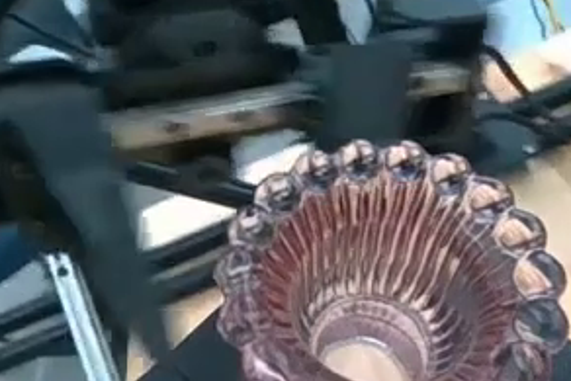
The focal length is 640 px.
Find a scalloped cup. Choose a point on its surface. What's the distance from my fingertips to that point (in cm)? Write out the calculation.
Where the fingertips would meet: pixel (355, 304), depth ≈ 10.9 cm
Scalloped cup: pixel (388, 258), depth ≈ 8.8 cm
Ahead = object depth - fingertip depth = 8.8 - 10.9 = -2.1 cm
Right of the fingertips ≈ 0.2 cm
Down from the fingertips ≈ -1.0 cm
Straight-line distance = √(ahead² + right² + down²) = √((-2.1)² + 0.2² + (-1.0)²) = 2.3 cm
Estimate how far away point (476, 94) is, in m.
0.216
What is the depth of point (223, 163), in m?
0.214
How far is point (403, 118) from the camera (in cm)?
17.8
